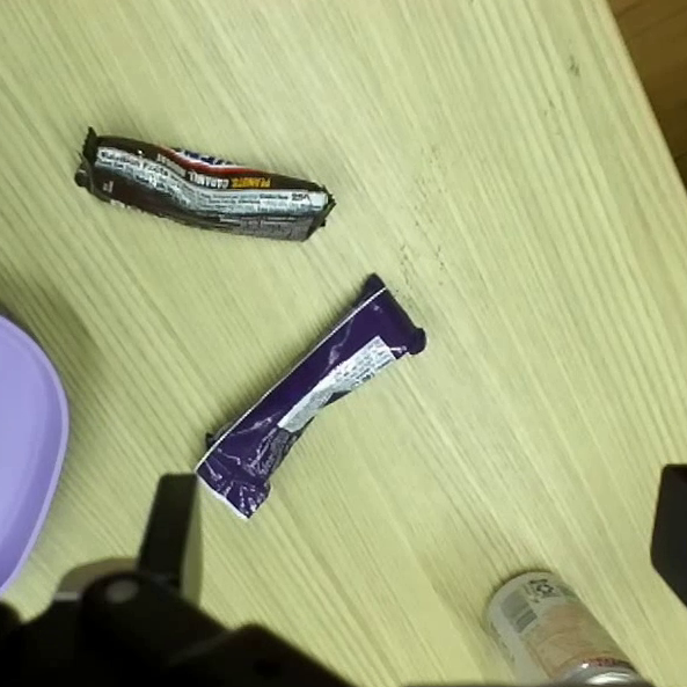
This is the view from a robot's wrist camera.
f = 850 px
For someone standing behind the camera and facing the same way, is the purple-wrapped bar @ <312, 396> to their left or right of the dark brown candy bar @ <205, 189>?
right

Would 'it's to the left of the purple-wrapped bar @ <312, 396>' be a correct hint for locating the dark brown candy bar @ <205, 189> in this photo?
yes

